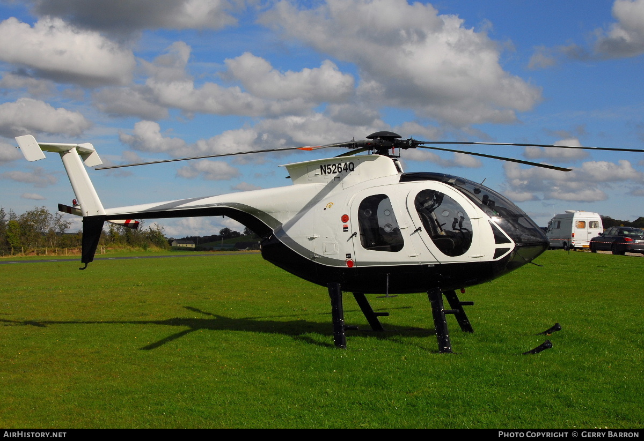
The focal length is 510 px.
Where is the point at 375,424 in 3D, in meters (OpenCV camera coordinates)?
(0.64, 2.47, 6.20)

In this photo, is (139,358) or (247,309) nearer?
(139,358)

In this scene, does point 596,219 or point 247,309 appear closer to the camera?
point 247,309

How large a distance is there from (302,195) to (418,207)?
2.70 m

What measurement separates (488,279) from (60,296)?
1700 centimetres

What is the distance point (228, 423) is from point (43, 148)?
9437mm

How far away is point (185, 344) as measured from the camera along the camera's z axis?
1105 centimetres

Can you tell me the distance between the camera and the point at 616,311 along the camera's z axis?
45.3 feet

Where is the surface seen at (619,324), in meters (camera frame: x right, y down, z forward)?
(6.94, 2.43, 12.01)

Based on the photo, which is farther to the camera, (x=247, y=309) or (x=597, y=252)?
(x=597, y=252)

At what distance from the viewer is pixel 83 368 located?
9273mm

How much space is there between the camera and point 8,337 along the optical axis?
12078 millimetres

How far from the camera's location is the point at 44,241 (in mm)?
68375

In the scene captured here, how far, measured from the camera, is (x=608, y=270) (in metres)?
24.9

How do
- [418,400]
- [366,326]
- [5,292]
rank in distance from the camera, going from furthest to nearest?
1. [5,292]
2. [366,326]
3. [418,400]

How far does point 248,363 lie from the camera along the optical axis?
9.36 metres

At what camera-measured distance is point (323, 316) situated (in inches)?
578

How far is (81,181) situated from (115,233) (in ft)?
210

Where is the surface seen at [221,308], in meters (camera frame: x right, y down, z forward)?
(-3.20, 2.83, 16.45)

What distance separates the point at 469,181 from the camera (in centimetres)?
1014

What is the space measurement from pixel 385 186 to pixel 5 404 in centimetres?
733

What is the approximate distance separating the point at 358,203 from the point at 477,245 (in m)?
2.48

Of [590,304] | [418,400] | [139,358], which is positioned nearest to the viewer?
[418,400]
